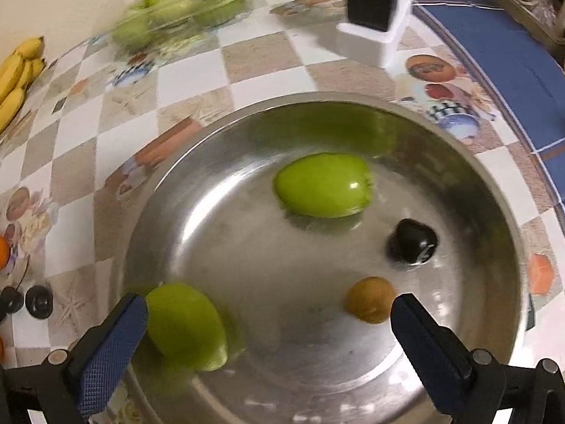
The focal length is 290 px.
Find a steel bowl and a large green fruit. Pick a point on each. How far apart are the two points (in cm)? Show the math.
Steel bowl: pixel (316, 404), depth ≈ 13.4 cm
Large green fruit: pixel (319, 184), depth ≈ 14.7 cm
Difference across the image ≈ 12.2 cm
Depth difference = 14.7 - 13.4 = 1.3 cm
Total distance = √(difference across the image² + depth difference²) = √(12.2² + 1.3²) = 12.3 cm
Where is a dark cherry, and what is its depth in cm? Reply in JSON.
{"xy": [413, 243], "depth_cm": 13.8}
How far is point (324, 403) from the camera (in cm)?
13.4
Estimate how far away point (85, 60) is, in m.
0.303
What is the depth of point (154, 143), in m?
0.215
